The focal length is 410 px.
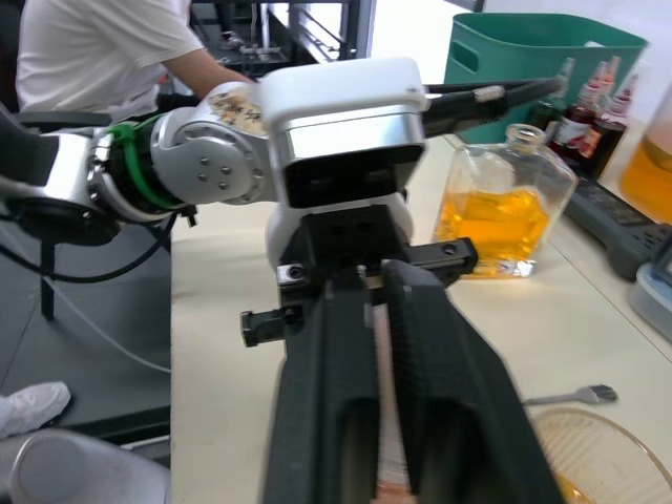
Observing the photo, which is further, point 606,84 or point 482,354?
point 606,84

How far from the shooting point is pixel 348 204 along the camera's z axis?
0.459 ft

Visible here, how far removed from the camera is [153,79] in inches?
35.86

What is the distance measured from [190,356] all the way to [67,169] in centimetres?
15.3

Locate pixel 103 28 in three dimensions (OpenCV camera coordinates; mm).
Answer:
(-455, -432, 801)

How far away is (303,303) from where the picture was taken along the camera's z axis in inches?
5.56

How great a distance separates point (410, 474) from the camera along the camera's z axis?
0.075 meters

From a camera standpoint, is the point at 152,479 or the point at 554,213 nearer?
the point at 554,213

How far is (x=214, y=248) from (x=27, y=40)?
790mm

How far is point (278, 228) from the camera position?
0.520 feet

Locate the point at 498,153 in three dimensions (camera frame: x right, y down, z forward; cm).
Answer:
(13.7, -8.0, 34.5)

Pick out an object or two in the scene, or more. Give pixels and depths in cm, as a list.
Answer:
- person [126, 42]: 81.6 cm

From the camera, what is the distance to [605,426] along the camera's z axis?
7.77 inches

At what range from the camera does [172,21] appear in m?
0.812

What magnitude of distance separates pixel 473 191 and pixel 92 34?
0.860 m

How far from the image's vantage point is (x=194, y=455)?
0.257 metres

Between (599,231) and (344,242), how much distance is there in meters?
0.401

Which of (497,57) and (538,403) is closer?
(538,403)
